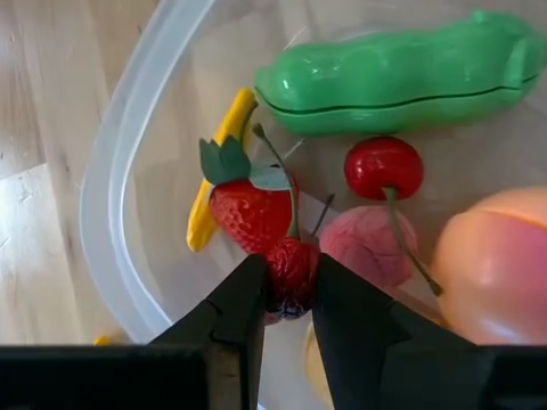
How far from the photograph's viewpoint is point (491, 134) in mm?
130

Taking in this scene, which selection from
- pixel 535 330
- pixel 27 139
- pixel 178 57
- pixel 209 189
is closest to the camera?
pixel 535 330

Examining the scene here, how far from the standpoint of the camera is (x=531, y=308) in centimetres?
9.0

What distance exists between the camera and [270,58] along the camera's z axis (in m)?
0.15

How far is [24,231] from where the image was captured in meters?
0.18

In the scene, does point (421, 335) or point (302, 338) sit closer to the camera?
point (421, 335)

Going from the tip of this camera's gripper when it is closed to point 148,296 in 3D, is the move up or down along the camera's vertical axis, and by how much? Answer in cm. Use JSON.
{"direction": "down", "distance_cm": 2.2}

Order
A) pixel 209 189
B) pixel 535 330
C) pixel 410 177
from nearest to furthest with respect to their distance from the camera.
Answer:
1. pixel 535 330
2. pixel 410 177
3. pixel 209 189

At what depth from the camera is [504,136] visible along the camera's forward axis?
0.13m

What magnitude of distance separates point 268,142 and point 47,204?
0.12 m

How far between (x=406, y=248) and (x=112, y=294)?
0.433 feet

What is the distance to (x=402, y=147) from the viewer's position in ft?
0.38

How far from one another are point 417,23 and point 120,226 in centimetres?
14.9

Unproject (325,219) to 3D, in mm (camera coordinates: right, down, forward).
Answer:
(19, 5, 141)

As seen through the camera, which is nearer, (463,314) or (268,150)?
(463,314)

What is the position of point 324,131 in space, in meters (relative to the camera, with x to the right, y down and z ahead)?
(0.016, -0.024, 0.122)

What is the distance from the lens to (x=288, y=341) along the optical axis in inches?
5.88

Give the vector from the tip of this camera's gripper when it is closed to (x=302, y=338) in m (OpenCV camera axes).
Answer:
(0.005, 0.034, 0.038)

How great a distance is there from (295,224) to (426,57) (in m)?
0.06

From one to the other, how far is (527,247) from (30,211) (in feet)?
0.67

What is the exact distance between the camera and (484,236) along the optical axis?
0.10m

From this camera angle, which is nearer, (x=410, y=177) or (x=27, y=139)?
(x=410, y=177)

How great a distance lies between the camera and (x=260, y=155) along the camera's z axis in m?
0.15

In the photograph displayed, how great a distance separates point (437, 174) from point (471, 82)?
0.04 m

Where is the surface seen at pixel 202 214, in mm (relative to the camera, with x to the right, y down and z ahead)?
(-28, 4, 141)

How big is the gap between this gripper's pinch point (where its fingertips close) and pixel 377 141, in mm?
49

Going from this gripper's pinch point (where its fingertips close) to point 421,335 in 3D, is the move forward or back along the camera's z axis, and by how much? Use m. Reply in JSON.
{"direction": "back", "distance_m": 0.049}
